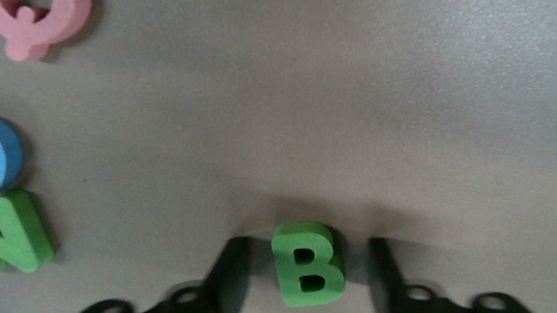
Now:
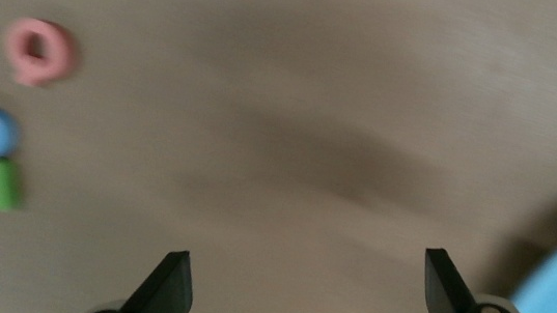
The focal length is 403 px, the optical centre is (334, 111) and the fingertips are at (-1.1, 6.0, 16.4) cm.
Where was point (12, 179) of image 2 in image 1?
[25, 219]
